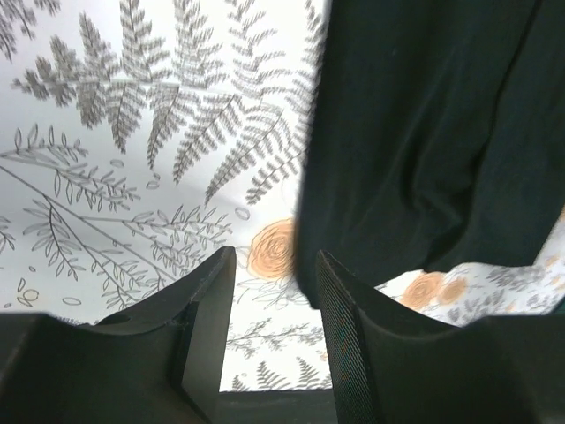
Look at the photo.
The surface at <99, 57> and the surface at <167, 297>: distance in cm? No need to be exact. Just the number.
=> 9
Taking 16 centimetres as the threshold, is the surface at <189, 279> beyond it from the camera? Answer yes or no.
=> no
Camera-to-surface at <99, 57> range in cm? No need to be exact. Just the number.
=> 12
What's the distance from my viewpoint to the surface at <274, 272> in cm? No need to be exact. Just the number.
=> 20
